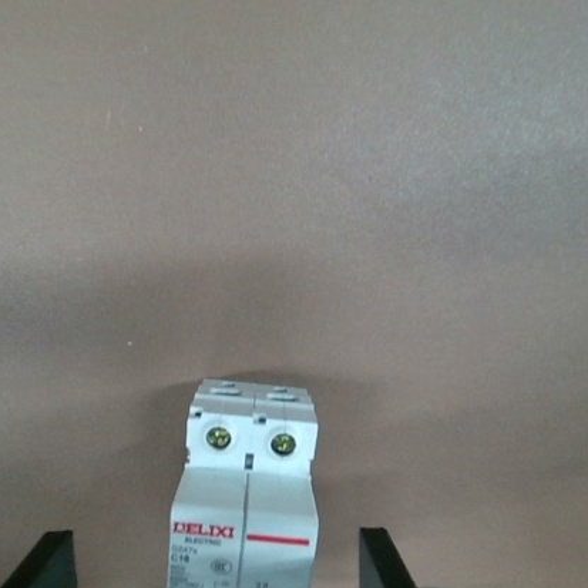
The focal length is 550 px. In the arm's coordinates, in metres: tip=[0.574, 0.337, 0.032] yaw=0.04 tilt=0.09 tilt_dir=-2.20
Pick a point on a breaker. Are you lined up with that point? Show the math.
Breaker: pixel (245, 541)
Going straight down, the gripper lands at: (216, 544)
Gap right in the picture ≈ 0.011 m
Gap up in the picture ≈ 0.019 m
Picture right, in the arm's axes = (cos(yaw), sin(yaw)) = (cos(0.04), sin(0.04)) = (0.999, 0.040)
Picture up, in the arm's axes = (-sin(yaw), cos(yaw)) = (-0.040, 0.999)
Move = gap right × picture right + gap up × picture up = 0.011 × (0.999, 0.040) + 0.019 × (-0.040, 0.999) = (0.010, 0.019) m
Target = tip + move = (0.574, 0.337) + (0.010, 0.019) = (0.584, 0.356) m
Length of the move = √(0.010² + 0.019²) = 0.021 m
Lined up (within 0.02 m)? 0.021 ≥ 0.02, so no
